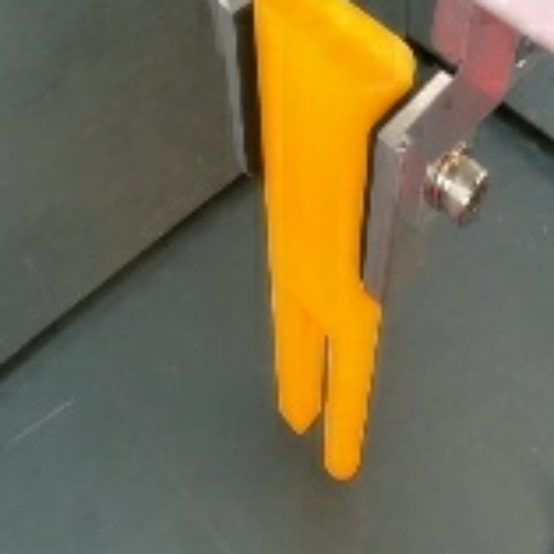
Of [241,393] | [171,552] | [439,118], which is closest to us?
[439,118]

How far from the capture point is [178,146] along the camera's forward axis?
0.290 meters

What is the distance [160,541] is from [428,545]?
107mm

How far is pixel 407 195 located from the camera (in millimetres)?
112

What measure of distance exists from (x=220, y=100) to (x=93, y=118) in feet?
0.221

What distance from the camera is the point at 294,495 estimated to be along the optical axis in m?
0.225

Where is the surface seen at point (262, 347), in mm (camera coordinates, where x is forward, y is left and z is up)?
(262, 6, -25)

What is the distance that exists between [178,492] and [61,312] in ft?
0.289

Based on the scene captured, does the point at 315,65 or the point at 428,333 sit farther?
the point at 428,333

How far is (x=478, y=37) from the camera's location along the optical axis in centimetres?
9.8

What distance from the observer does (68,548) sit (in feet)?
0.714

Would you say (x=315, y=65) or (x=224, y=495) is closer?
(x=315, y=65)

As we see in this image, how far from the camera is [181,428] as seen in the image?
242 mm

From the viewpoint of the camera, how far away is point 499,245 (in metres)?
0.289

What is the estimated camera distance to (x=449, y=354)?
0.842 feet

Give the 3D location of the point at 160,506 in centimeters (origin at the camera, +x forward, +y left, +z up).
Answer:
(22.5, 4.8, -7.1)

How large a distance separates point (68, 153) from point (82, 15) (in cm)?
5.0

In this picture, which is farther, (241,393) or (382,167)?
(241,393)

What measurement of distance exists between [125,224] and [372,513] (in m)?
0.157

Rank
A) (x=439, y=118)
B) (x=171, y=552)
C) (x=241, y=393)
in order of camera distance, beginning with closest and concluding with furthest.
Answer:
(x=439, y=118) < (x=171, y=552) < (x=241, y=393)

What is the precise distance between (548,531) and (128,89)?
0.796 feet

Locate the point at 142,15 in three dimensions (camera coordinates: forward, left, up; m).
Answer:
(0.281, 0.067, 0.098)

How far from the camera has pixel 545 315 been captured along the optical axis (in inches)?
10.47
